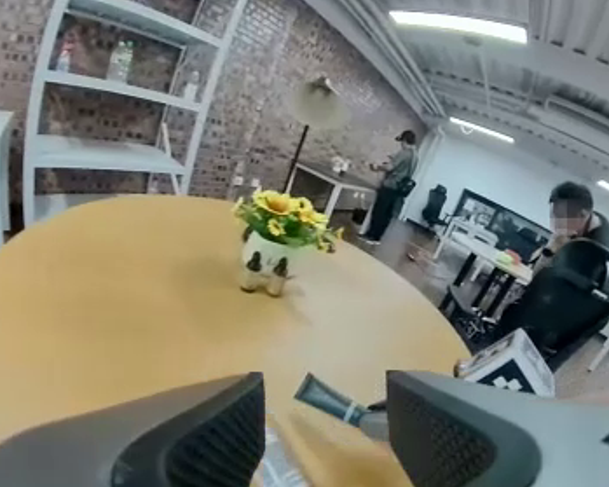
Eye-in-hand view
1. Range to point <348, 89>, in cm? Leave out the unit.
323.3
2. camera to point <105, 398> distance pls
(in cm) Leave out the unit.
23.2
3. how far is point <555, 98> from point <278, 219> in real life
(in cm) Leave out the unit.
400.4
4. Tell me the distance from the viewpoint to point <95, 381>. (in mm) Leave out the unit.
242
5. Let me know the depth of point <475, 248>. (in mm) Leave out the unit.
2020
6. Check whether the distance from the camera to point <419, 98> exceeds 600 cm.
No
